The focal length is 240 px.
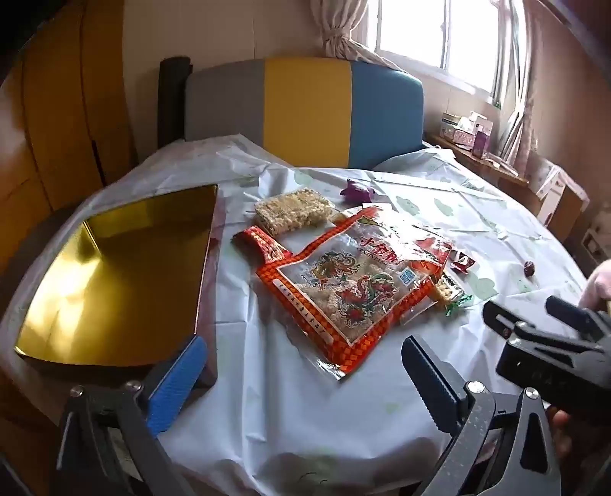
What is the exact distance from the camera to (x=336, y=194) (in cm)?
41.1

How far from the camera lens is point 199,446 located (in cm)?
12.5

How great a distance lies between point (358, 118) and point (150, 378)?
1.08 meters

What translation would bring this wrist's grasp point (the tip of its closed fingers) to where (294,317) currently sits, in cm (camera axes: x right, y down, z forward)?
(-0.9, 1.3, 8.5)

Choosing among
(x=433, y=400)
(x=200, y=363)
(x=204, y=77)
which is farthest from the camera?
(x=204, y=77)

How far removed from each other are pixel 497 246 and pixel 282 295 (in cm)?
41.4

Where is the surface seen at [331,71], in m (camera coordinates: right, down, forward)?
(0.119, -0.828, 0.744)

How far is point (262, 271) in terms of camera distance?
25.6 cm

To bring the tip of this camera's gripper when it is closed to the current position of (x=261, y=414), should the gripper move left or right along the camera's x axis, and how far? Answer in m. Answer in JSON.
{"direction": "left", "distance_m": 0.032}

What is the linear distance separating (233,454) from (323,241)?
243 millimetres

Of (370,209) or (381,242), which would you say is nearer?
(381,242)

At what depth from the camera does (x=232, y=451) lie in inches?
4.98

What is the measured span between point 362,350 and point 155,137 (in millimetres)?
1501

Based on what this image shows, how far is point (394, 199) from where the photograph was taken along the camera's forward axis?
423 millimetres

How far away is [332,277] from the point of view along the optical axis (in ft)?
0.78

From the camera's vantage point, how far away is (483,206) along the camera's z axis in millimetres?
456

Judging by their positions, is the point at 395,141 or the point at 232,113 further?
the point at 395,141

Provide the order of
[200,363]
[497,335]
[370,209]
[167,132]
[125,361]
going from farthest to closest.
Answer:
[167,132], [370,209], [497,335], [125,361], [200,363]

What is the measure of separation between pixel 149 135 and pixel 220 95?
61.4 cm

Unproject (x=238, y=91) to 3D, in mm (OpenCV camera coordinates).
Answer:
(-279, -742, 770)

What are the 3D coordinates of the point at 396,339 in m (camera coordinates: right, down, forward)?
(0.088, 0.070, 0.203)

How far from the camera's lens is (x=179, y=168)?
50.9cm

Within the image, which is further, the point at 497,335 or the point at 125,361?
the point at 497,335

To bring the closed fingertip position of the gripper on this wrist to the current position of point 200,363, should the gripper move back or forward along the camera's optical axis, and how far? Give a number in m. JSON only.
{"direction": "back", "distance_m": 0.033}

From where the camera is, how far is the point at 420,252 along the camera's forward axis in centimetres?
24.4

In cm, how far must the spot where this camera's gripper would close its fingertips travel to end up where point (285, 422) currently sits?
8.7

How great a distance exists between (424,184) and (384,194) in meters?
0.17
